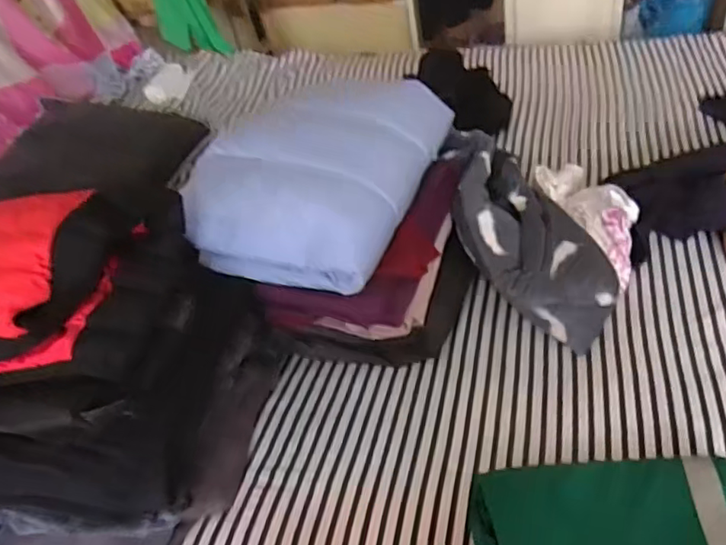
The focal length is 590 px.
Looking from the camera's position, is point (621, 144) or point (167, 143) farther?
point (167, 143)

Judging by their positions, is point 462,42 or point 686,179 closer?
point 686,179

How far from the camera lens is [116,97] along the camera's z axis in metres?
1.675

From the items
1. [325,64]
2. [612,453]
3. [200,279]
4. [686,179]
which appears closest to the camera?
[612,453]

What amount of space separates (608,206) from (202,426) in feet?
2.179

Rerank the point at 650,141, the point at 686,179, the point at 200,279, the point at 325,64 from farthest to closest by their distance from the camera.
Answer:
the point at 325,64
the point at 650,141
the point at 686,179
the point at 200,279

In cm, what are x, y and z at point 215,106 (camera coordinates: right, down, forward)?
(-36.7, -41.9, 165.5)

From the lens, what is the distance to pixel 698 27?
201.6 cm

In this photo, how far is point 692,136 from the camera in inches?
44.07

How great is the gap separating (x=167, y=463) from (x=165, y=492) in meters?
0.033

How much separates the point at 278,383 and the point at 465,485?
0.324m

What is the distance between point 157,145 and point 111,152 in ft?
0.328

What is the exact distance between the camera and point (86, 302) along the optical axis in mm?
658

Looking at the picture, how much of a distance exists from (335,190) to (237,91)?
1054 millimetres

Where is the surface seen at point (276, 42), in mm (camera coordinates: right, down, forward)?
(-294, -825, 2327)

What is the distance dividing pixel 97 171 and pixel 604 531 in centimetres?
128.5

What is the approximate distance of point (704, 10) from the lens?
6.524 ft

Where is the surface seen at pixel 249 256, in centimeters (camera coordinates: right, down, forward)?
(-13.7, -1.6, 77.0)

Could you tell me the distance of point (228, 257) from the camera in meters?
0.771

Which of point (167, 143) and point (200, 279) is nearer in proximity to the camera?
point (200, 279)

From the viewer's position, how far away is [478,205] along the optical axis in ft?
2.798

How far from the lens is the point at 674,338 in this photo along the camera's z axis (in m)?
0.760

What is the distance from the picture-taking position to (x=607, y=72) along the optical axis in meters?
1.390
